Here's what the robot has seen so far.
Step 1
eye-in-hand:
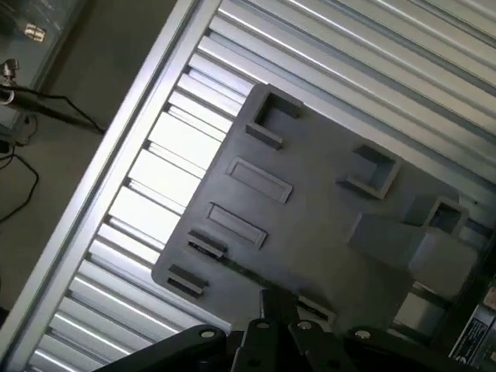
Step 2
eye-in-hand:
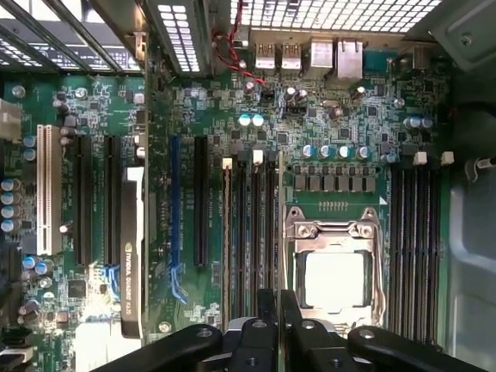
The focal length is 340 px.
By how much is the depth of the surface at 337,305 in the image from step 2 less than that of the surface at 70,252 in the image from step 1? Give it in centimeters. 8 centimeters
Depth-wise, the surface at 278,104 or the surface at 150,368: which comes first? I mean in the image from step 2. the surface at 150,368
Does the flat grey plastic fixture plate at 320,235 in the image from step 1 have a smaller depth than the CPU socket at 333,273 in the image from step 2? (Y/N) N
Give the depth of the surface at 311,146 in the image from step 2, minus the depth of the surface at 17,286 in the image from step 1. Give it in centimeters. -92 centimeters
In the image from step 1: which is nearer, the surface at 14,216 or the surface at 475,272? the surface at 475,272
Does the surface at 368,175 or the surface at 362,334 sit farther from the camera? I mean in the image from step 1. the surface at 368,175
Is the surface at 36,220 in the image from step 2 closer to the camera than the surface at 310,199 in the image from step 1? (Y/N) Y
